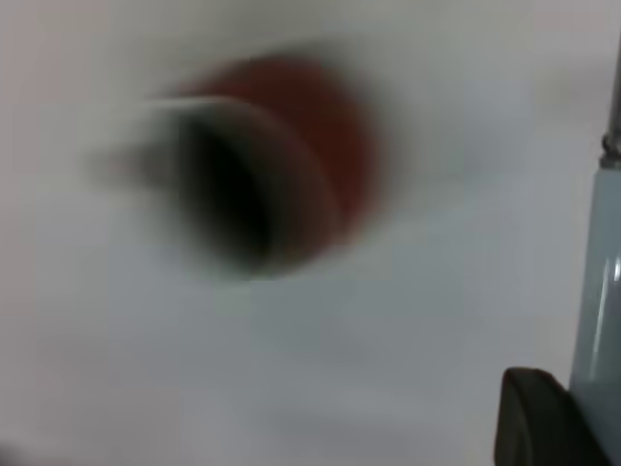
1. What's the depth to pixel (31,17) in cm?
36.8
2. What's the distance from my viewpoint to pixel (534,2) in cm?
26.4
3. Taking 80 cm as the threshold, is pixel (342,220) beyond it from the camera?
Nope.
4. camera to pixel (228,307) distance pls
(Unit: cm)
40.0
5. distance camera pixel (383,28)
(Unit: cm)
29.2
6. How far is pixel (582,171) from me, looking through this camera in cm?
28.1
